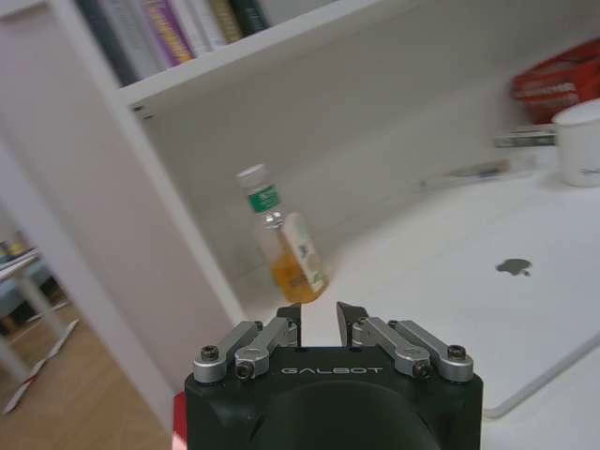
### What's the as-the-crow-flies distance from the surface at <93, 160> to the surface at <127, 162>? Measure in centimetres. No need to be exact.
approximately 6 centimeters

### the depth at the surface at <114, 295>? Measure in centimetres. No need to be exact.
approximately 70 centimeters

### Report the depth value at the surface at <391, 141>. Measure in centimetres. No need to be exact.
approximately 70 centimeters

